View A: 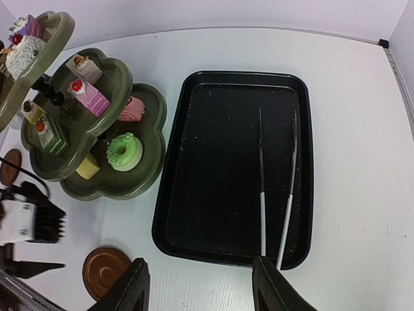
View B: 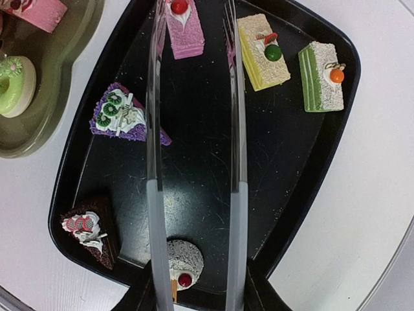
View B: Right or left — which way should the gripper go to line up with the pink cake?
left

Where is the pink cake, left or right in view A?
left

